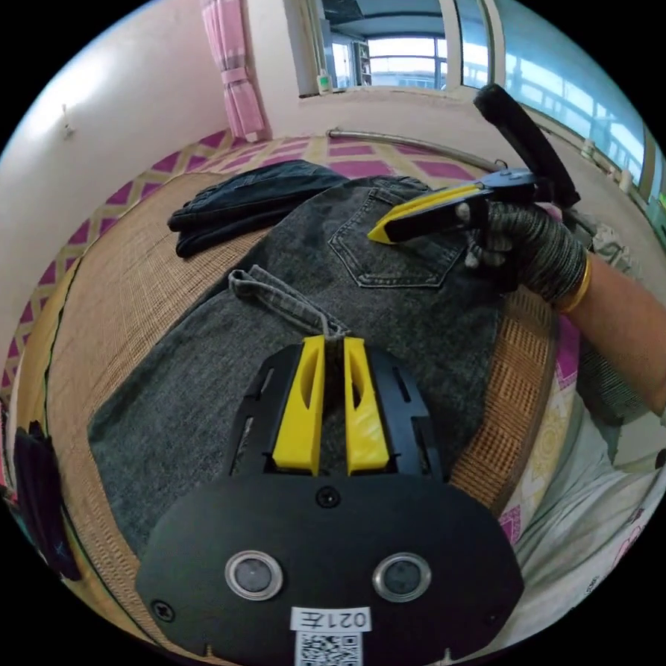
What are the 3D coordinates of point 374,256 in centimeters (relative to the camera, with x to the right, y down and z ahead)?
(4.9, -9.0, 23.4)

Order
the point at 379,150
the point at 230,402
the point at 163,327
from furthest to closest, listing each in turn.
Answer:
the point at 379,150 > the point at 163,327 > the point at 230,402

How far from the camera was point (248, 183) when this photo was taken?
0.331 meters

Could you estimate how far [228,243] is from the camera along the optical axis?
31.2 cm

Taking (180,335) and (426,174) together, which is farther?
(426,174)

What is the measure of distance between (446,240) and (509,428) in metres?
0.219

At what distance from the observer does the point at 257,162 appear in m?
0.704

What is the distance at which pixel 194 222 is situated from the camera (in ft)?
1.023

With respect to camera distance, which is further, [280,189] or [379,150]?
[379,150]

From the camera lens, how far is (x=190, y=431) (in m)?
0.153

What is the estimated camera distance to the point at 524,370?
16.1cm

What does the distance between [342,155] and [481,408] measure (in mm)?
837

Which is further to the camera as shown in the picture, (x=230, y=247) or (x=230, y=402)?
(x=230, y=247)

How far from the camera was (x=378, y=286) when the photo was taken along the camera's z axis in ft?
0.707

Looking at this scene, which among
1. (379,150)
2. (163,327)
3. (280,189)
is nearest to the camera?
(163,327)

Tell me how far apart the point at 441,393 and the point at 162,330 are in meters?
0.338

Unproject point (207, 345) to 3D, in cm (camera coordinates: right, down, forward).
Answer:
(-13.2, 1.3, 19.8)

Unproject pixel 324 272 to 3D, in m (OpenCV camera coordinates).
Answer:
(-0.010, -0.069, 0.234)

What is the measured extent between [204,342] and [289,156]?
0.865m

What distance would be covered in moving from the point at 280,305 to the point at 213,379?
0.098m

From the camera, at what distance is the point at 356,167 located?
50.3 cm

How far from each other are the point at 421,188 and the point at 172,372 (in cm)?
43.5

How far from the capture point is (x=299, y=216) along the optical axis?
27.0 cm
